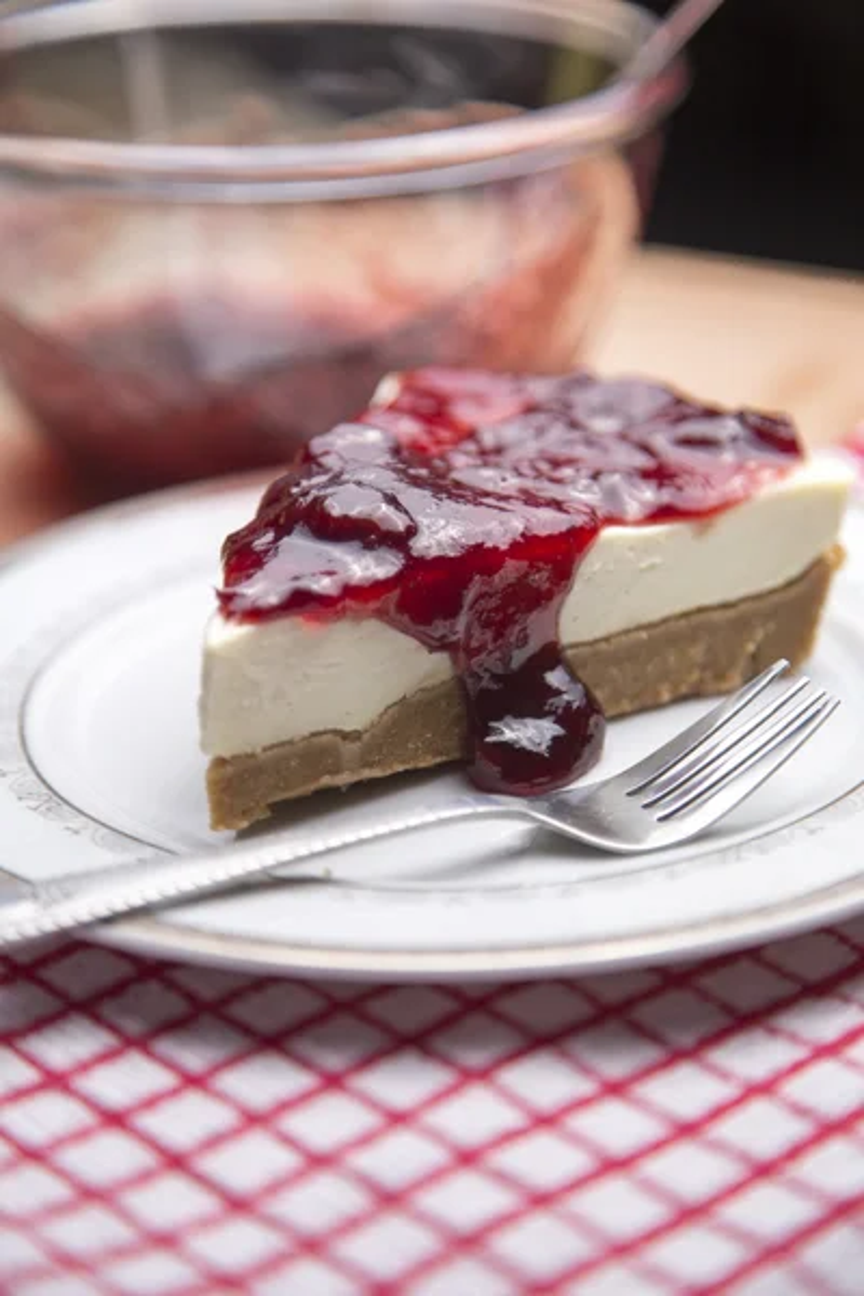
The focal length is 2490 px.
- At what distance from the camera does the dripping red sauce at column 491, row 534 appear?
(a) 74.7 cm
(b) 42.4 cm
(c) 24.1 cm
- (b) 42.4 cm
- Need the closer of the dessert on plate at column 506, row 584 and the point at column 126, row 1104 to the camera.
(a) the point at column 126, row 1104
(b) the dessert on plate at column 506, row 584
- (a) the point at column 126, row 1104
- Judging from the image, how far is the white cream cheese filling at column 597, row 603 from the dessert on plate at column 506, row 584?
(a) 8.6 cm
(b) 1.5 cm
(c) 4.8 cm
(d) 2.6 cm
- (d) 2.6 cm
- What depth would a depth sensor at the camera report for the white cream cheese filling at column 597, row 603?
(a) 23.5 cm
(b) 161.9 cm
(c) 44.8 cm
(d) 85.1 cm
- (c) 44.8 cm
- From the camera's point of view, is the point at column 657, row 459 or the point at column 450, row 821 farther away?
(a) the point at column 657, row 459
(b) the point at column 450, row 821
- (a) the point at column 657, row 459
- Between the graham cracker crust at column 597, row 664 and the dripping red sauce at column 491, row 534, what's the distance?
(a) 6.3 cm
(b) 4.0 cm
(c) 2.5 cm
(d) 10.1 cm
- (b) 4.0 cm
